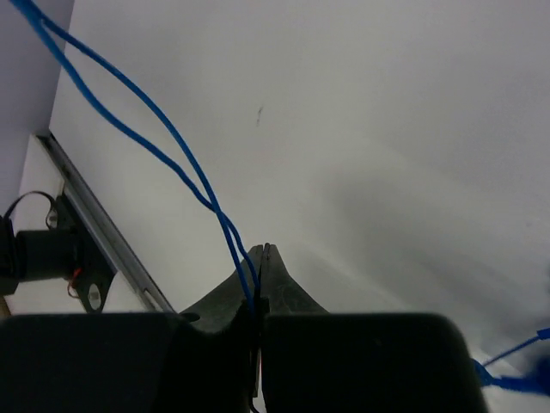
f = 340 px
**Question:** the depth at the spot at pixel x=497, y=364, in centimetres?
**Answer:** 14.2 centimetres

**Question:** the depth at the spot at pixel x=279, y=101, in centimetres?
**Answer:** 22.3 centimetres

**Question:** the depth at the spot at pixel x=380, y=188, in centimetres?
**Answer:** 17.7 centimetres

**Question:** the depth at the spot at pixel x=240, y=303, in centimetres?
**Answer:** 8.5 centimetres

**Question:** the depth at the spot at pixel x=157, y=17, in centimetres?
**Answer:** 32.5 centimetres

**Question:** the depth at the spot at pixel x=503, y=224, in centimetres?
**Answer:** 14.1 centimetres

